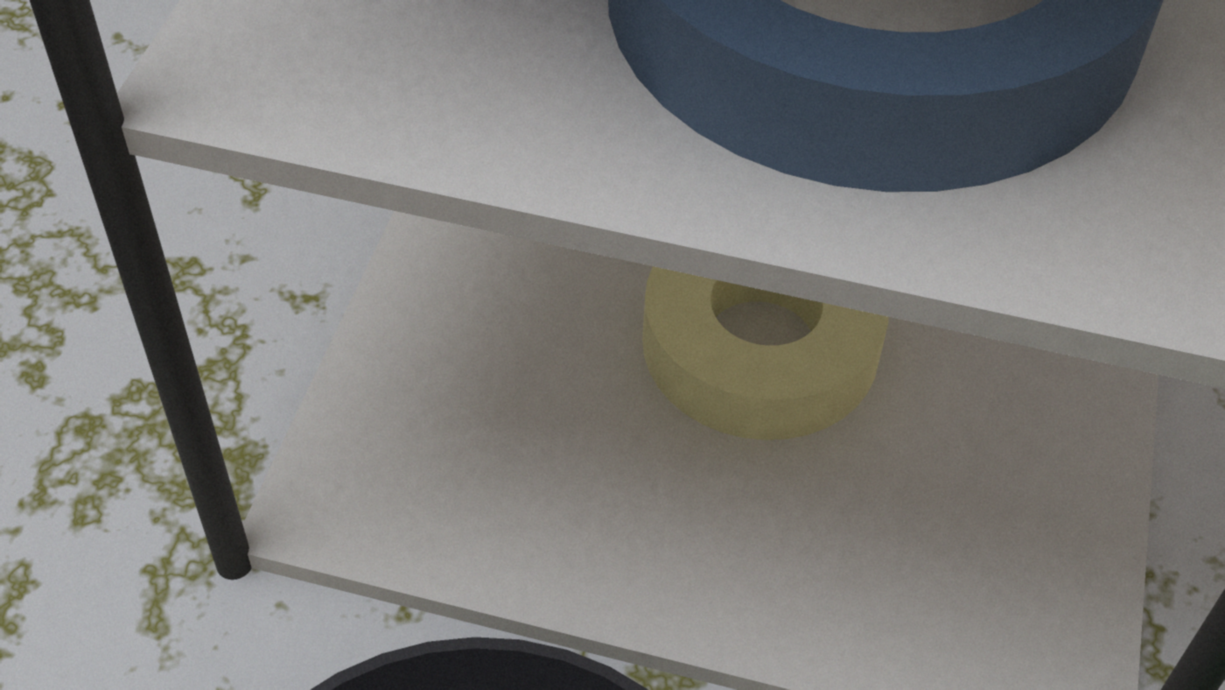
(1) Give the depth of the point at (712, 85) relative to the camera. [meters] No need to be exact. Digits only.
Solution: 0.29
(2) the depth at the point at (433, 144) (meters)? No need to be exact. Digits only.
Solution: 0.30
(3) Taking depth into account, what's the distance between the point at (710, 360) and the point at (433, 144) (meters)? No need to be exact. Digits only.
Solution: 0.16
(4) What's the spatial distance between the point at (721, 356) and the point at (920, 447) (meters)? No need to be exact. Digits only.
Solution: 0.06
(5) Estimate how far from the lens the point at (1046, 134) is. [meters] No need to be exact. Digits only.
Solution: 0.29
(6) Range to the point at (710, 360) (meters)? No need to be exact. Digits only.
Solution: 0.44
